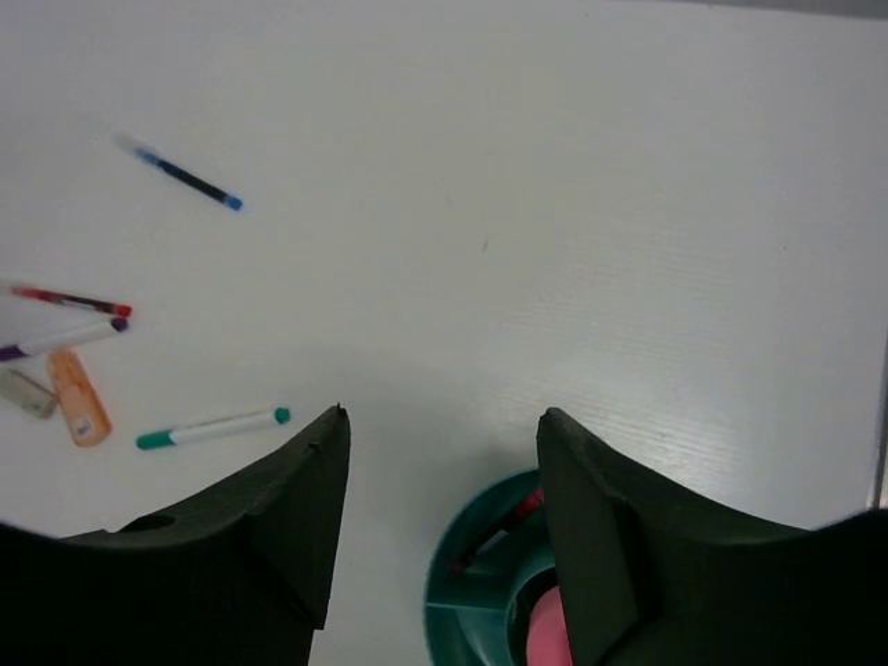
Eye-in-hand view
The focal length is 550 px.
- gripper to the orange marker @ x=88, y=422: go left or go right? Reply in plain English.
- Left!
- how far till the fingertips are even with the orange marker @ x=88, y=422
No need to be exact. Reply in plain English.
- 147 mm more.
